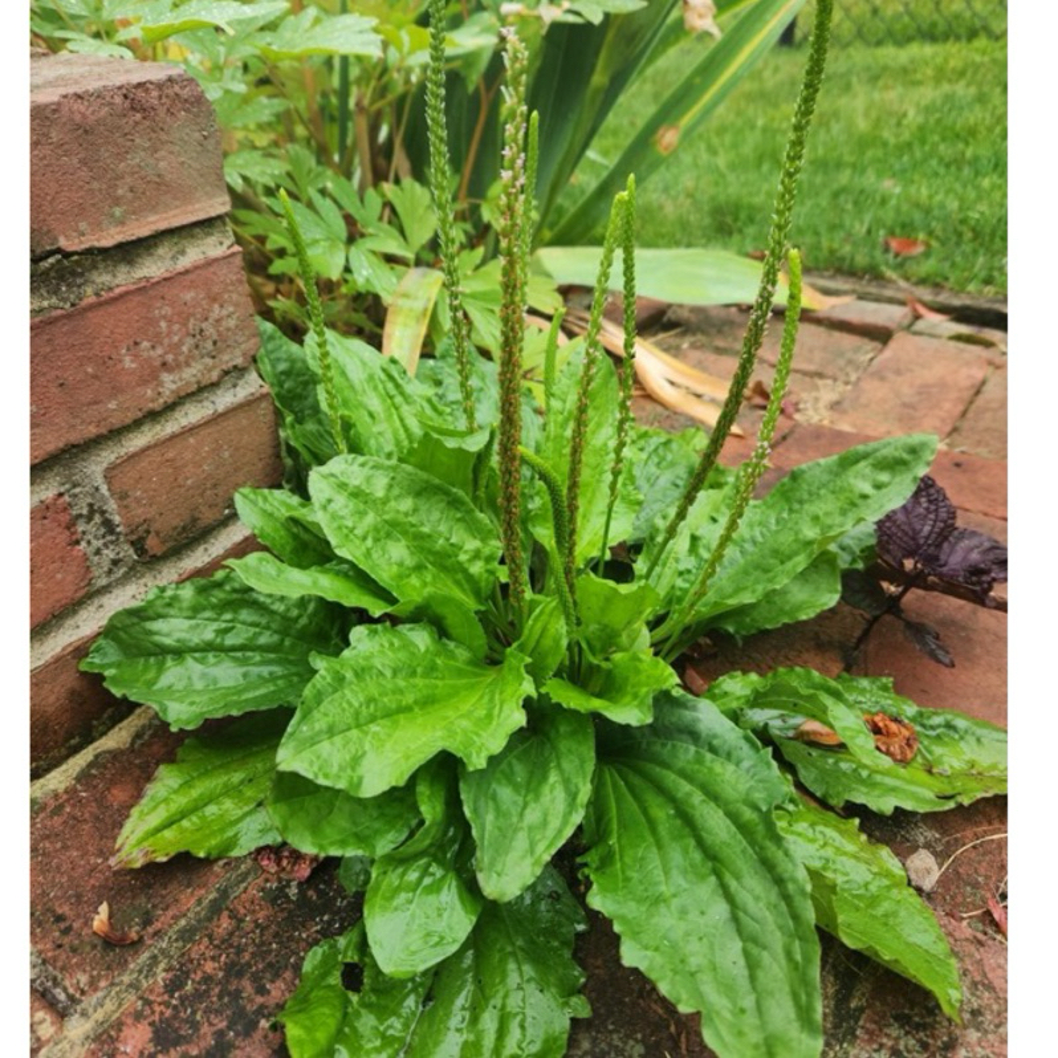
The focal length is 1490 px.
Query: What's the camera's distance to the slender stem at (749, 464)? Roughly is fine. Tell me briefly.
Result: Around 49 centimeters.
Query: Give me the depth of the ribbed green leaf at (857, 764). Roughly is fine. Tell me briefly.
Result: It's 54 centimeters away.
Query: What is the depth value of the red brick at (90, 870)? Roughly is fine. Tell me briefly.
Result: About 51 centimeters from the camera.
